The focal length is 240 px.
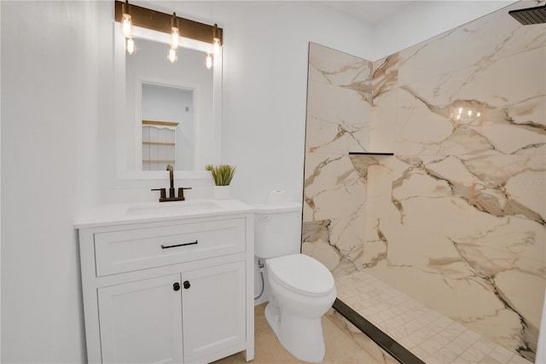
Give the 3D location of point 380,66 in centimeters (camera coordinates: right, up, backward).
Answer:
(103, 111, -232)

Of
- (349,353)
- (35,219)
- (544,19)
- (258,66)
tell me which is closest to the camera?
(35,219)

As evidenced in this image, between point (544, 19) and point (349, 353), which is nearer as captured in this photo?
point (544, 19)

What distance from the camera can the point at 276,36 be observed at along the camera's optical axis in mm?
1878

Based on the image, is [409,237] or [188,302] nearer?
[188,302]

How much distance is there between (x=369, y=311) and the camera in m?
1.91

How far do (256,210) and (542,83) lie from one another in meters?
1.86

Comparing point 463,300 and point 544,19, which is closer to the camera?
point 544,19

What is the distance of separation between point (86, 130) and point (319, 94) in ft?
5.49

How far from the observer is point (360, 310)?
1.91 meters

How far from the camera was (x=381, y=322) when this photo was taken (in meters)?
1.78

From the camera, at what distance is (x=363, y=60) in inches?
91.6

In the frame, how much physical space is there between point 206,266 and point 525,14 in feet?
6.12

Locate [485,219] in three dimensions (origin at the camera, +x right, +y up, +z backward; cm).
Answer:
(144, -25, -164)

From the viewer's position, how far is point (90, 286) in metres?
1.02

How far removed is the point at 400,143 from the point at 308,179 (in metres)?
0.89

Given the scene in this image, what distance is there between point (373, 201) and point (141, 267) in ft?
6.90

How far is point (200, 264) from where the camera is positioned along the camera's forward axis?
124cm

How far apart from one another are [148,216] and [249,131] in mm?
966

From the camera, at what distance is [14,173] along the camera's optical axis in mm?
563

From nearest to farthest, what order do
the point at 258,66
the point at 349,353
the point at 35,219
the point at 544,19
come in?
1. the point at 35,219
2. the point at 544,19
3. the point at 349,353
4. the point at 258,66

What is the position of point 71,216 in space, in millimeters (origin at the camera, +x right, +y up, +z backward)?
(-794, -138, -955)

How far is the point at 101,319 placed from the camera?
106cm
